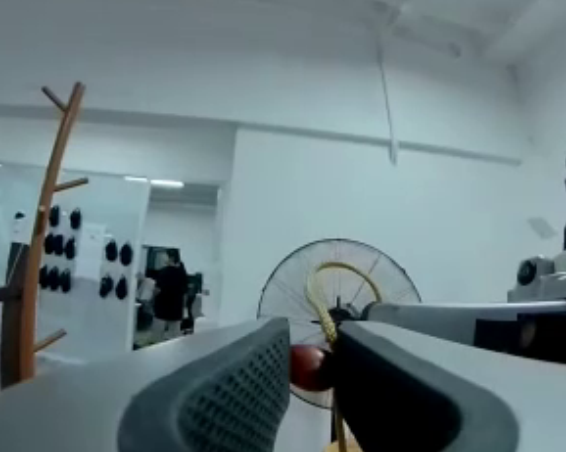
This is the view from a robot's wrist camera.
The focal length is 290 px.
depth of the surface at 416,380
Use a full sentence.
The depth of the surface at 416,380 is 0.07m.
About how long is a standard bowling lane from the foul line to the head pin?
It is 60 feet, or about 18.3 metres, long.
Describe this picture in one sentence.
Two gripper fingers close around a small reddish object and a yellowish cord in a white-walled room, with a large round fan, a wooden coat stand and a person in the background.
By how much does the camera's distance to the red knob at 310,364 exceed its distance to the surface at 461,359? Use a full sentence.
Taking the surface at 461,359 as the reference, the red knob at 310,364 is farther away by 0.04m.
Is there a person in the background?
Yes, on the left.
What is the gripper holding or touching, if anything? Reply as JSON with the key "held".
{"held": "a small rounded dark red object, with a yellowish cord by it"}
